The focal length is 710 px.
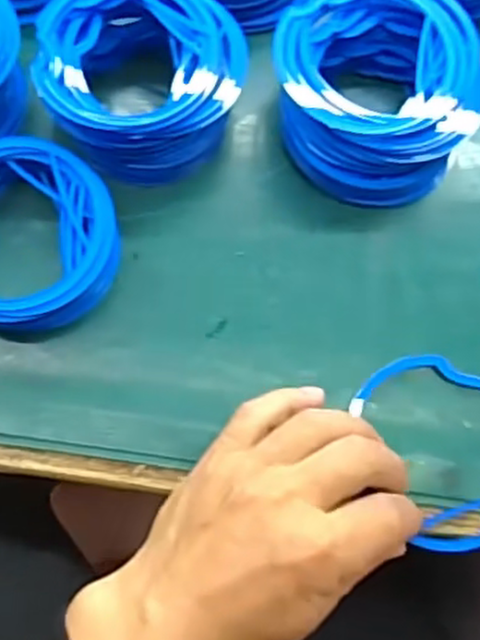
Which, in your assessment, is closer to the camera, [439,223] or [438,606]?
[439,223]

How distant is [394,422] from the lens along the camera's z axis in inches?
15.04

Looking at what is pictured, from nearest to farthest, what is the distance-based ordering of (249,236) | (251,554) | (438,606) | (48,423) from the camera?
(251,554) → (48,423) → (249,236) → (438,606)

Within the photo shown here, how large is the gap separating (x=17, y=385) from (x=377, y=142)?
8.90 inches

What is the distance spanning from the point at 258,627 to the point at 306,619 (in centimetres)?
2.2

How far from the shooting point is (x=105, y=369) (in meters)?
0.370

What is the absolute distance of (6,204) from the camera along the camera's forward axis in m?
0.386

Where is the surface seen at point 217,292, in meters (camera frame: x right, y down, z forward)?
(-0.013, -0.015, 0.386)

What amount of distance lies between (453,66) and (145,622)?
12.22 inches

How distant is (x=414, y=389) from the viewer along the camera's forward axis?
38.8 centimetres

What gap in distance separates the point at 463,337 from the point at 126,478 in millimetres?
194

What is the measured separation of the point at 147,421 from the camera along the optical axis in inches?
14.32

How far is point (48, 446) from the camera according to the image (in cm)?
35.5

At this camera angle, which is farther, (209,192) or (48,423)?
(209,192)

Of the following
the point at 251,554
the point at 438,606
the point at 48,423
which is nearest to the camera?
the point at 251,554

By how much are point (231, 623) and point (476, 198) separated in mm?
265

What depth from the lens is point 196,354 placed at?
0.377 m

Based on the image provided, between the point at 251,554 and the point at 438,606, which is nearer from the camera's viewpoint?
the point at 251,554

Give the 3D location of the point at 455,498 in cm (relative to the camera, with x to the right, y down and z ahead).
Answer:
(10.5, 8.7, 37.0)

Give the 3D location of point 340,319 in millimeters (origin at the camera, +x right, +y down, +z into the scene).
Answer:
(53, -1, 393)

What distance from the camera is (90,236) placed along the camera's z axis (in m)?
0.357

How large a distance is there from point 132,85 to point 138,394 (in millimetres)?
196

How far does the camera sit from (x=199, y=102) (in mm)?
375
